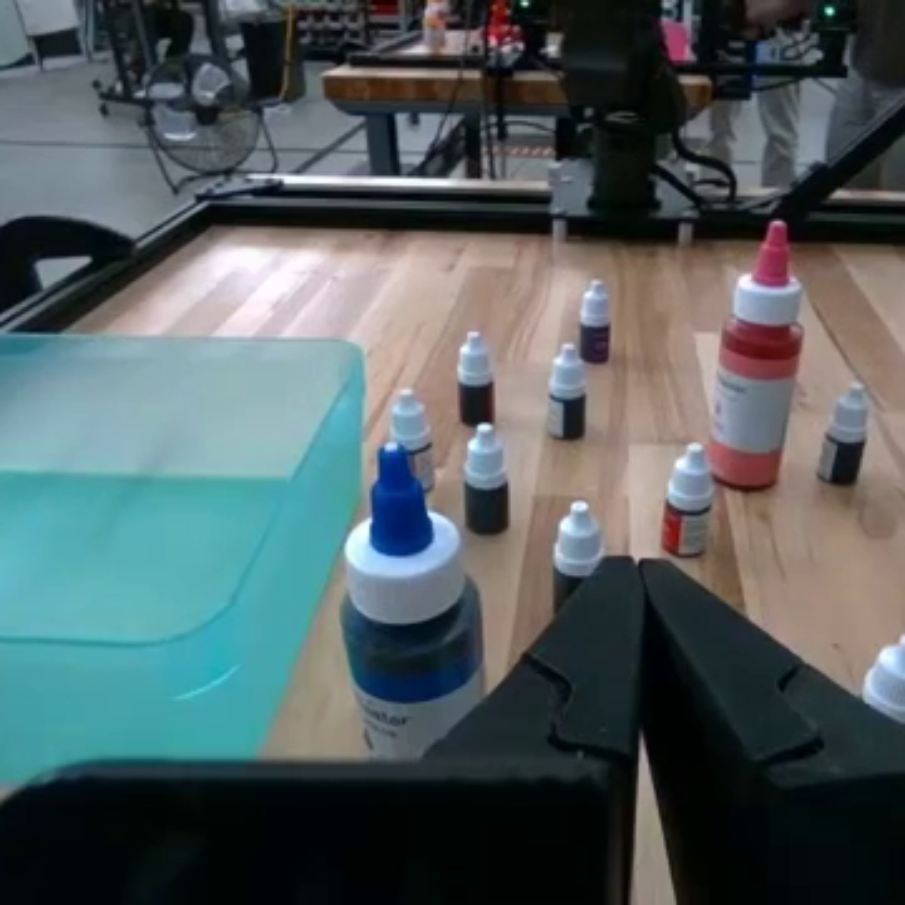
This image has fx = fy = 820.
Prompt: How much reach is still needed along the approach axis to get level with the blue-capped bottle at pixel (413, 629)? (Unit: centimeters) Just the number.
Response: 6.5

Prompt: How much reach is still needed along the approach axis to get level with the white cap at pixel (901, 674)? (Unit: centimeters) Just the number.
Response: 10.3

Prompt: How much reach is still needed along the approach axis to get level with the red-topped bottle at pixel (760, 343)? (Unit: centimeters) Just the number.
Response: 24.5

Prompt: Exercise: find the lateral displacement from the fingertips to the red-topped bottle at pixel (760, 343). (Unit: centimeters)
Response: 6.8 to the right

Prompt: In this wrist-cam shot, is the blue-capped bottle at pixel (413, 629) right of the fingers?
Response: No.

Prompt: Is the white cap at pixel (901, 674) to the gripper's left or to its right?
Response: right

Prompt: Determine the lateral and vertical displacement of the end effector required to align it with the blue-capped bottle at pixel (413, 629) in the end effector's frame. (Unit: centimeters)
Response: 4.7 to the left; 4.4 down

